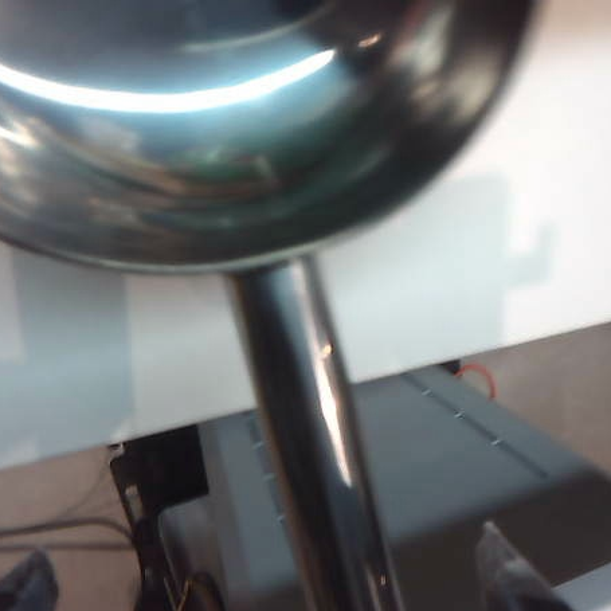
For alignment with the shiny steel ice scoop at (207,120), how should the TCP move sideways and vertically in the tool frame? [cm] left: 1.9 cm, up: 5.2 cm
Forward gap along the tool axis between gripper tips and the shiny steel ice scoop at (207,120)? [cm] about 8.2 cm
